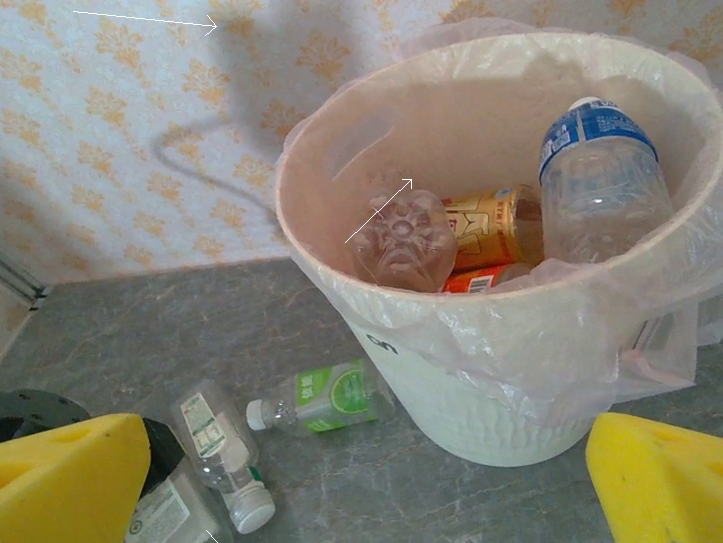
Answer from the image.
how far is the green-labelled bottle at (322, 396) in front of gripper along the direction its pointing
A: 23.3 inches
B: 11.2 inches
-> B
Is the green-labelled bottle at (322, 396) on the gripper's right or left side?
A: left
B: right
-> A
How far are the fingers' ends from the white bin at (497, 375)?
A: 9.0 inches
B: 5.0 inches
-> B
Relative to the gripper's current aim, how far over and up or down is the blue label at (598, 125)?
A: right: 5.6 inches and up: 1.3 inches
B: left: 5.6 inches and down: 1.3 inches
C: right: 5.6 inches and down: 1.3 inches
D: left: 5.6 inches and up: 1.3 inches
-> A
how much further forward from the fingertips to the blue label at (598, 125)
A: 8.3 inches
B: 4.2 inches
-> A
